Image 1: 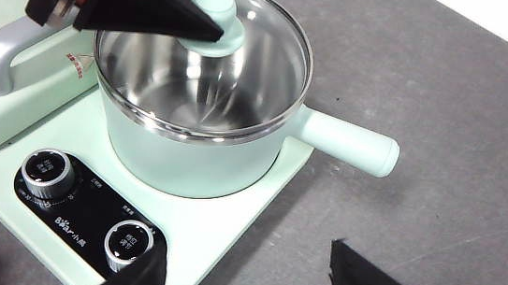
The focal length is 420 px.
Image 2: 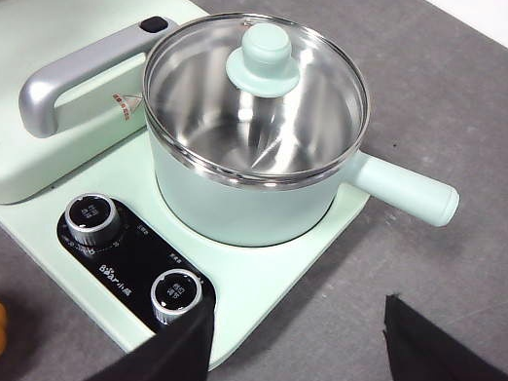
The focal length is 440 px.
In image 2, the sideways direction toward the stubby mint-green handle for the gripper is right.
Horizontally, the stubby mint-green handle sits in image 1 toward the right.
